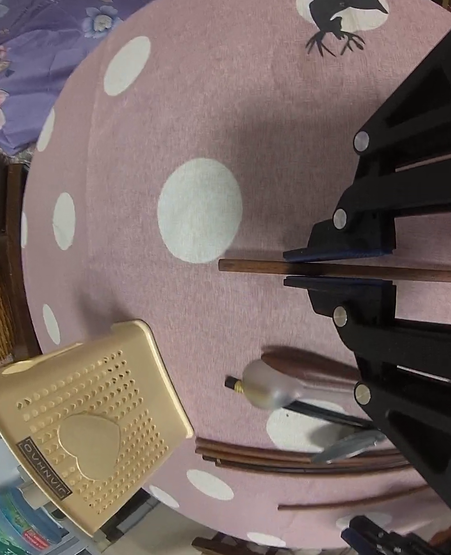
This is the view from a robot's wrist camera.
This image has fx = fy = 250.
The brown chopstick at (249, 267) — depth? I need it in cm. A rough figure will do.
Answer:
The estimated depth of the brown chopstick at (249, 267) from the camera is 15 centimeters.
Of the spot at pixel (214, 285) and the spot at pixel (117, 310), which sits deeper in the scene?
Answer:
Ranking the spot at pixel (214, 285) and the spot at pixel (117, 310) by depth, the farther comes out as the spot at pixel (117, 310).
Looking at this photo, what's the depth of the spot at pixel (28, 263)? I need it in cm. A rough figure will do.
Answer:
The range from the camera to the spot at pixel (28, 263) is 35 centimeters.
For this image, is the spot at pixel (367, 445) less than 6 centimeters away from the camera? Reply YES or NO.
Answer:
NO.
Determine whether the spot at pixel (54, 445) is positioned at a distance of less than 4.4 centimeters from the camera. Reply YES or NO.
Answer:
NO.
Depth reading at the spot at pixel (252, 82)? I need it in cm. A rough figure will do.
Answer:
Along the camera's viewing axis, the spot at pixel (252, 82) is 12 centimeters out.
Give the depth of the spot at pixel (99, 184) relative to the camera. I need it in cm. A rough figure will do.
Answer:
The spot at pixel (99, 184) is at a depth of 21 centimeters.
